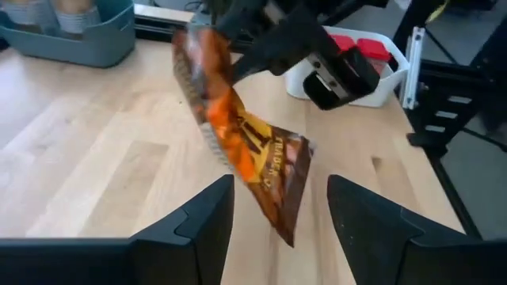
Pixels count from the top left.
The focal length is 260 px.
The teal bin at x=97, y=51 lies ahead of the gripper tips, along the gripper axis, by 347 millimeters.
The gripper is lined up with the teal bin at x=97, y=51 once it moves 270 millimeters left and 58 millimeters up.
Checking the packet at x=266, y=153 against the white plastic bin at x=295, y=91, the one nearer my gripper is the packet.
